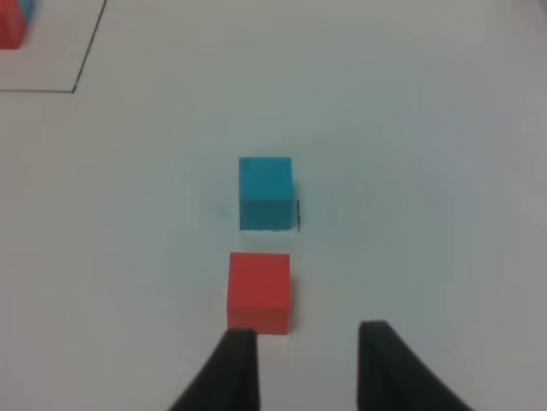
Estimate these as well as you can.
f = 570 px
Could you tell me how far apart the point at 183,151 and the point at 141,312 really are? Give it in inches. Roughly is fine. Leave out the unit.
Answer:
6
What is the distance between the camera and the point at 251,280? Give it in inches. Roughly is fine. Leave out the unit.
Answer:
15
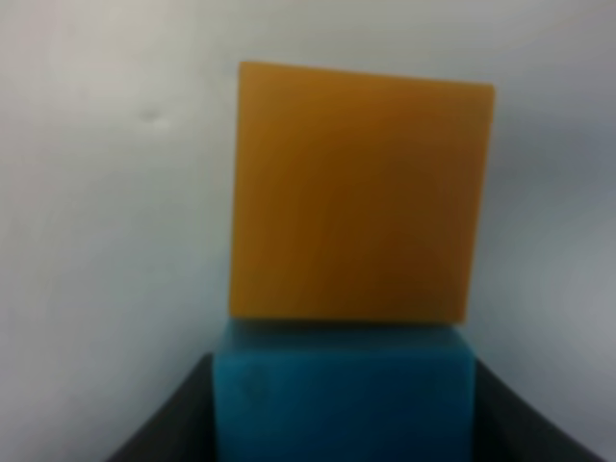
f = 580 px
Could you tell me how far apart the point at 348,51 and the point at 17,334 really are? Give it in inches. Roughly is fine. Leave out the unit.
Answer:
4
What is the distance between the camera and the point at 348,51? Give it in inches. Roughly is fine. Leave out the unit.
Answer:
5
